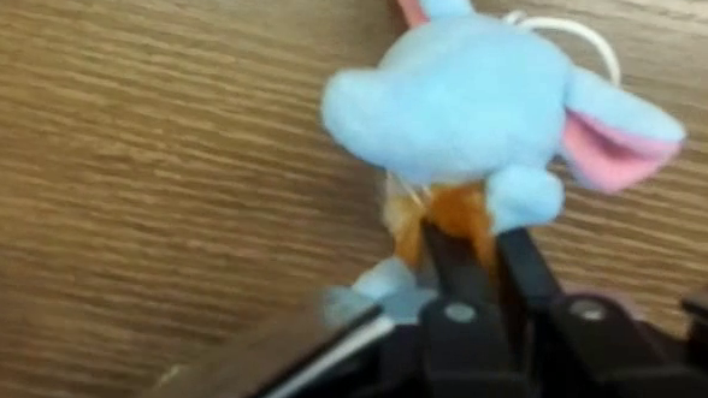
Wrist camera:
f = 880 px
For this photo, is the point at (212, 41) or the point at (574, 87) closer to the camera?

point at (574, 87)

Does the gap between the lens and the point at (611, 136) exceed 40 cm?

no

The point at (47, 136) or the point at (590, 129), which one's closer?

point at (590, 129)

